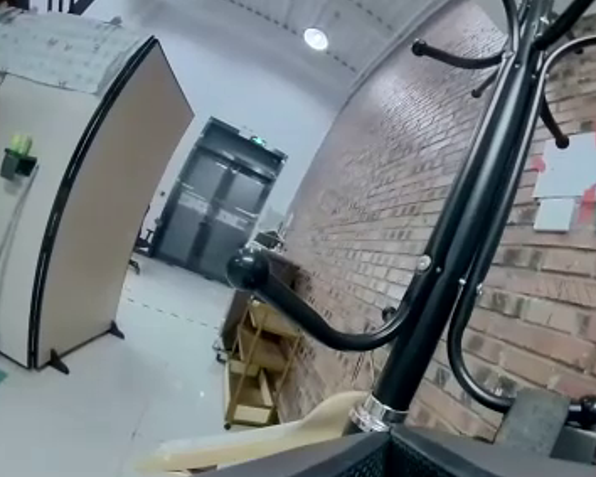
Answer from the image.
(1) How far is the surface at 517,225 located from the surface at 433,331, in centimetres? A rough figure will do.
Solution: 56 cm.
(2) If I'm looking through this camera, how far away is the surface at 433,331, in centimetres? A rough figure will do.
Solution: 15 cm.
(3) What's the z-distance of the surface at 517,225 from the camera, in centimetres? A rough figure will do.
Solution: 48 cm.
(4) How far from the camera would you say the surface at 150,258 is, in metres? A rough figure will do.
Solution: 4.38 m.
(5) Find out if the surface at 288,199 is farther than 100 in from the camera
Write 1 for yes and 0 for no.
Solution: 1
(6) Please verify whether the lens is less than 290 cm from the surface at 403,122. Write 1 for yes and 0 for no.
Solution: 1
